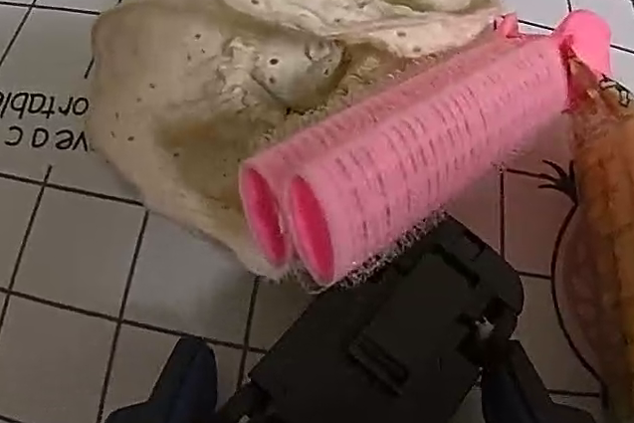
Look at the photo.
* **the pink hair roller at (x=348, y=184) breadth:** 0.023 m.
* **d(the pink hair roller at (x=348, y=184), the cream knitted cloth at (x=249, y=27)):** 0.056 m.
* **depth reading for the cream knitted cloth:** 0.129 m.
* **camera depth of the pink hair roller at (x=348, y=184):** 0.092 m.
